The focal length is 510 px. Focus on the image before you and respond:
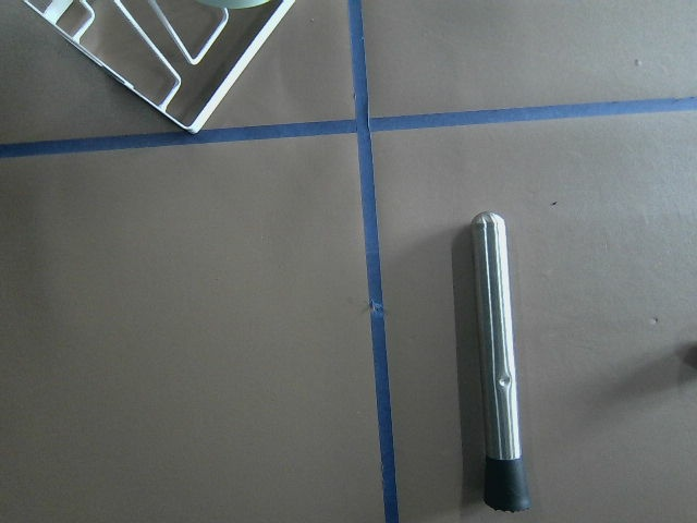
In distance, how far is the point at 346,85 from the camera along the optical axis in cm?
36.9

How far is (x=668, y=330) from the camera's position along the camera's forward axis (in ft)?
1.235

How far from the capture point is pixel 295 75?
1.209ft

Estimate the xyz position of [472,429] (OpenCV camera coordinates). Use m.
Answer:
(0.091, 0.122, 0.374)

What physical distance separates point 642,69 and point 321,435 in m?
0.359

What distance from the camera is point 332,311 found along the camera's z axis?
14.61 inches

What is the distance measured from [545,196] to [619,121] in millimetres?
78

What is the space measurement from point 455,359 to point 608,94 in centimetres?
22.5

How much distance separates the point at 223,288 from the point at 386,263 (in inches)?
4.72

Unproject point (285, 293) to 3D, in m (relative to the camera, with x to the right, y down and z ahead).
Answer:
(-0.046, 0.021, 0.370)

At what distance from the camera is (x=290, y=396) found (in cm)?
37.1

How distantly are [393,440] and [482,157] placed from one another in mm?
218

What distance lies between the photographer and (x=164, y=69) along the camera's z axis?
36.4 centimetres

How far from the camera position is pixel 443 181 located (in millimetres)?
372

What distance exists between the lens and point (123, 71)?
36.4 cm

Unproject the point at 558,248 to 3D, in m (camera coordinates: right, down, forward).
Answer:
(0.154, -0.011, 0.374)

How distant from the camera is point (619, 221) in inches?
14.74
